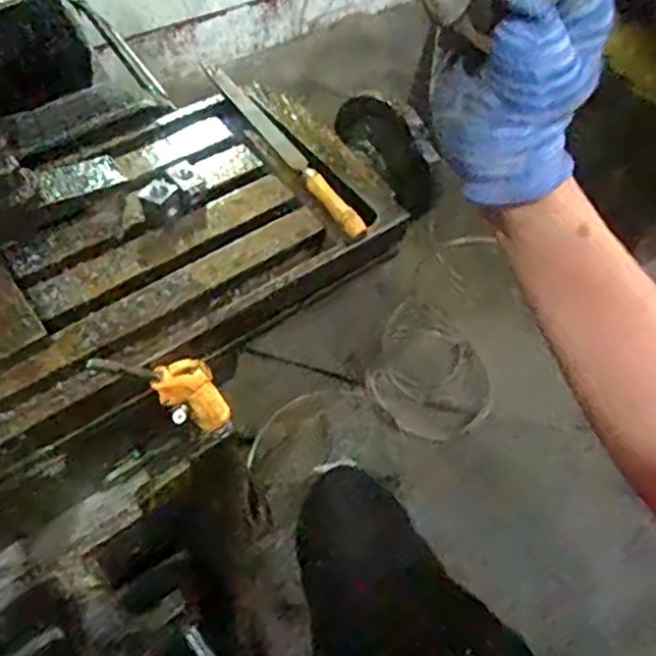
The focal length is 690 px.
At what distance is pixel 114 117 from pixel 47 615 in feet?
1.49

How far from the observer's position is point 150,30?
186.5 centimetres

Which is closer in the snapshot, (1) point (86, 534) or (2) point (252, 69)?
(1) point (86, 534)

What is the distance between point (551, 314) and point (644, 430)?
70 millimetres

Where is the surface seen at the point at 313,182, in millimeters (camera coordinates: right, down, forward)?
(-14, -136, 634)

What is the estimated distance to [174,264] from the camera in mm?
577

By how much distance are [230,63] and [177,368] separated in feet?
5.95

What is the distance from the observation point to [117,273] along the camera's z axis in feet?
1.81

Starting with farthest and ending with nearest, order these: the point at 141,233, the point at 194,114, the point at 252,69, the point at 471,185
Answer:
1. the point at 252,69
2. the point at 194,114
3. the point at 141,233
4. the point at 471,185

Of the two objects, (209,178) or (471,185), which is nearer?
(471,185)

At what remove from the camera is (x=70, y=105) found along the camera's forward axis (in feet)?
2.03

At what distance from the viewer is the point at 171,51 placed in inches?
76.04

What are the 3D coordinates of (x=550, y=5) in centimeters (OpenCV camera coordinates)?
(8.2, -11.9, 25.3)

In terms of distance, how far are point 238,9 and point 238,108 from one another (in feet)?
5.04

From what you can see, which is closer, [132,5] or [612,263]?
[612,263]

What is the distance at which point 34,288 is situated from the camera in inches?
21.16

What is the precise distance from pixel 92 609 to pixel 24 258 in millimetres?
314

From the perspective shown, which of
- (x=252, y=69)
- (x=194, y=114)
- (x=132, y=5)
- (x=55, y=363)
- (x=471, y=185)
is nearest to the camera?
(x=471, y=185)

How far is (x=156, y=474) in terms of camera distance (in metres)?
0.69

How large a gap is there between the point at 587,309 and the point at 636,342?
27mm

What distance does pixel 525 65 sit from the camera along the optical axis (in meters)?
0.27

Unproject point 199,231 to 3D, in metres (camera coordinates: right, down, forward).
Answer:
(-0.114, -0.085, 0.593)

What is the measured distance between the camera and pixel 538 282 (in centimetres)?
35.5
